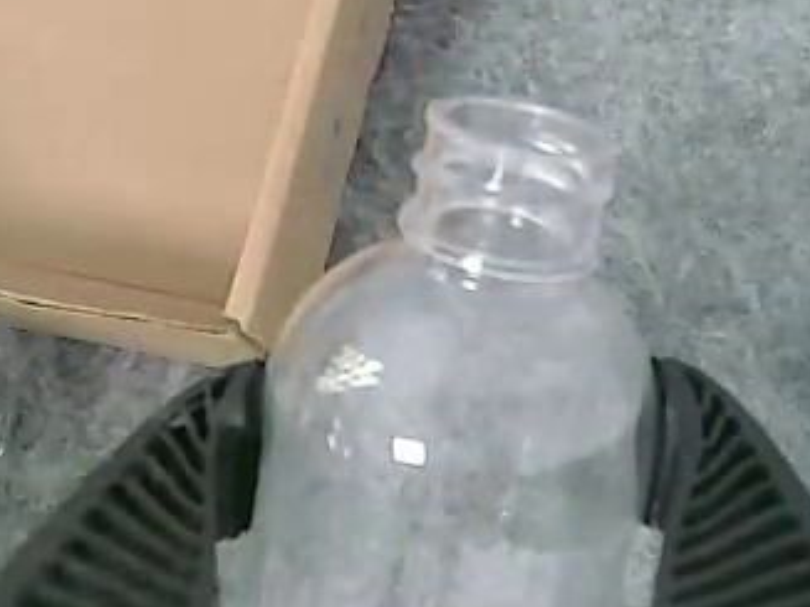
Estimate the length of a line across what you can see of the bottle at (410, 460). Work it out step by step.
Real size: about 4.3 cm
Endpoints: (266, 443), (637, 488)
Apparent size = sqrt((637 - 266)^2 + (488 - 443)^2) = 374 px
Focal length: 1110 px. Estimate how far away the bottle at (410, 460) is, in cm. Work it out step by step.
Depth = focal length * real size / apparent size = 1110 * 4.3 / 374 = 12.8 cm
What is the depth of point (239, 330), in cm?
18.7
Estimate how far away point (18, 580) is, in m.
0.09
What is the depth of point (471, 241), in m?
0.13
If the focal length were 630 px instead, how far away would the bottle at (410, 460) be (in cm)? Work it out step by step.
Depth = focal length * real size / apparent size = 630 * 4.3 / 374 = 7.2 cm
